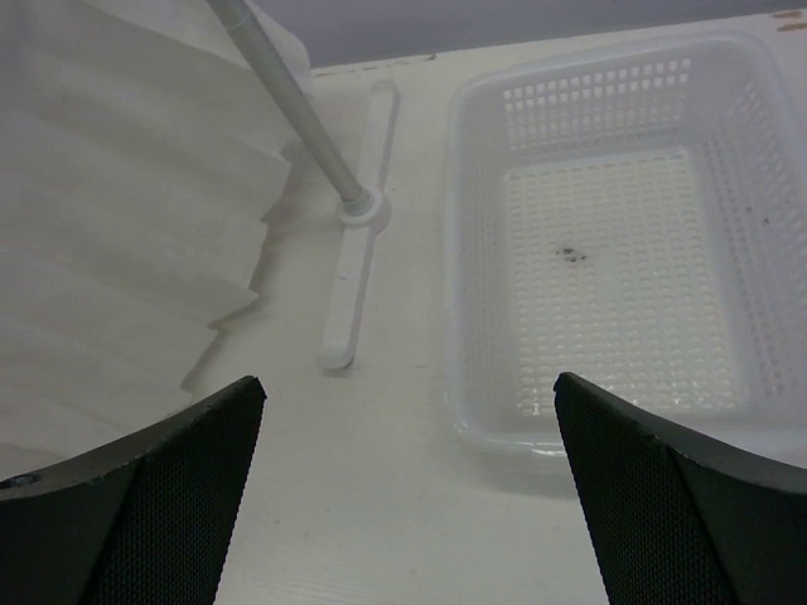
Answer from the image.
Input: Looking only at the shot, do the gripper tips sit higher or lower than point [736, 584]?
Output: higher
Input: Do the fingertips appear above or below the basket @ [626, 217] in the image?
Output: below
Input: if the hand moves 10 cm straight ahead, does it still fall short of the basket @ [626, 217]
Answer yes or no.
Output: yes
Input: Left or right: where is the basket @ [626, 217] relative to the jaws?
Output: right
